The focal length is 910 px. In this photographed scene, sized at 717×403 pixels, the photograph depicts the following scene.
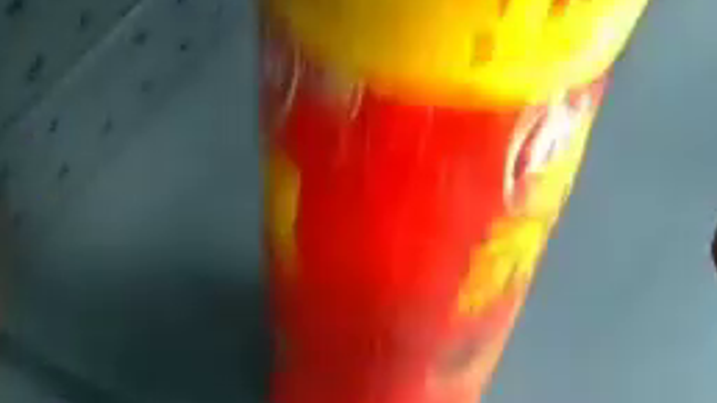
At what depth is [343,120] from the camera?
154mm

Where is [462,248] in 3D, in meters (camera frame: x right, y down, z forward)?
(0.019, 0.009, 0.175)

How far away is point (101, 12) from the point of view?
318 millimetres

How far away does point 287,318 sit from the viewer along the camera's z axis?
0.216 m

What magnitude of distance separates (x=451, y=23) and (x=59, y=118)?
0.719ft

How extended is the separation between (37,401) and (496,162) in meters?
0.194

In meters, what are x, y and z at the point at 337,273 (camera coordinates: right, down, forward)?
(-0.005, 0.015, 0.188)

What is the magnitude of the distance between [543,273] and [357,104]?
0.639 feet

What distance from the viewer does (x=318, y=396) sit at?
0.769 feet

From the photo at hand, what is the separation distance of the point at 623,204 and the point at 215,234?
0.152 m

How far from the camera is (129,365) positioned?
295 mm

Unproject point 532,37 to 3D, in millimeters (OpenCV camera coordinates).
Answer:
(24, -23, 133)

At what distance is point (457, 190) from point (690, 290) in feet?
0.647

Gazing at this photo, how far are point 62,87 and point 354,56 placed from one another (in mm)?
200

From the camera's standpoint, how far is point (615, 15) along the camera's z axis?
0.136 meters

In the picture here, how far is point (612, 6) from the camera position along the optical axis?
0.438 feet

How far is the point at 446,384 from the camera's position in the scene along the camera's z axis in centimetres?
22.2

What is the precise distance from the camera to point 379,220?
0.170 meters

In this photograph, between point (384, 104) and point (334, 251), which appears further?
point (334, 251)
